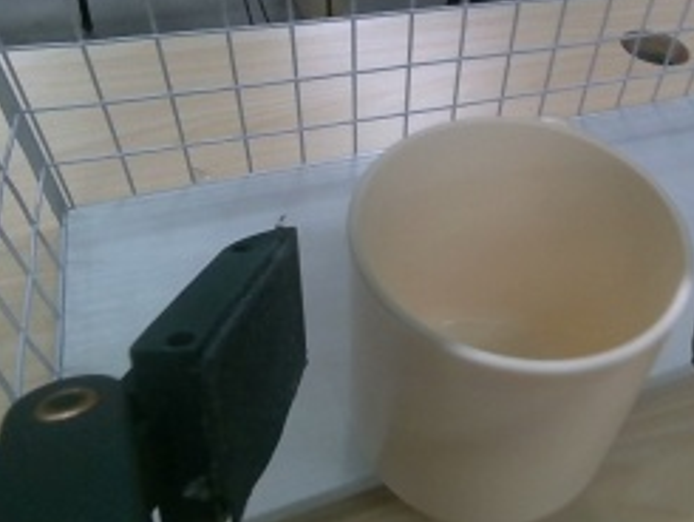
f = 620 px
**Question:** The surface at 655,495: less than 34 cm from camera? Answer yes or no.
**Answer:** yes

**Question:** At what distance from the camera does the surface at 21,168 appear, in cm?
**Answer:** The surface at 21,168 sits about 32.4 cm away.

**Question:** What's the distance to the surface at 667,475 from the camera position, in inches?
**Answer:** 8.2 in from the camera.

